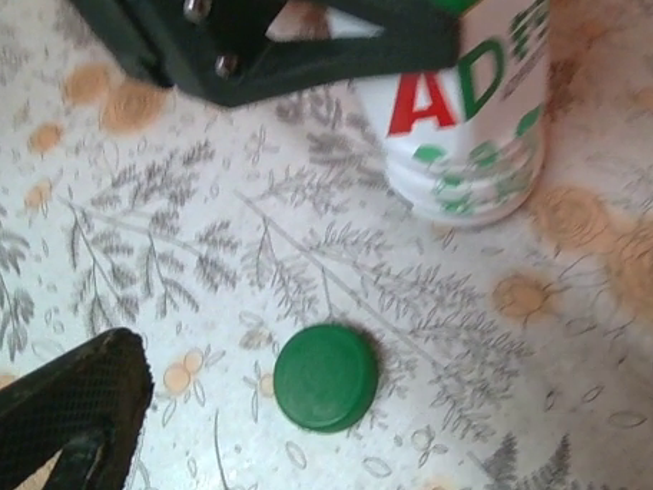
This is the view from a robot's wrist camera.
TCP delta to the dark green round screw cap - Left 3 centimetres, down 9 centimetres, forward 8 centimetres.
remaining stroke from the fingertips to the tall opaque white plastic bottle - 6 centimetres.
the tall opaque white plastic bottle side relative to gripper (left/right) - Right.
